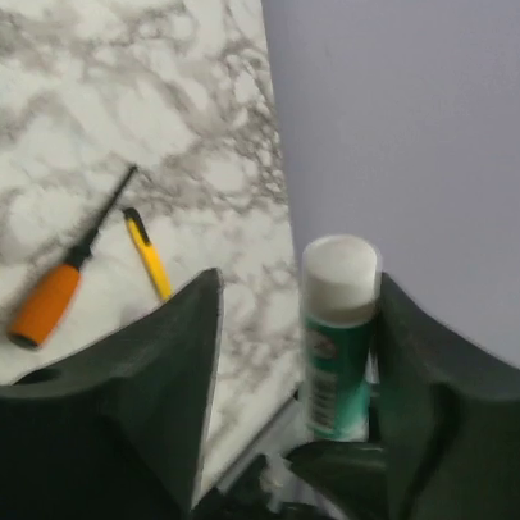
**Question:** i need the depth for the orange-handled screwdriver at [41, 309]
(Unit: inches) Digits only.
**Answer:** 14

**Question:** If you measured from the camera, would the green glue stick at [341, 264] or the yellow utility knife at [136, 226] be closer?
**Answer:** green glue stick

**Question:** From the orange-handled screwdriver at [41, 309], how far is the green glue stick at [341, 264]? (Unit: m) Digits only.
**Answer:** 0.32

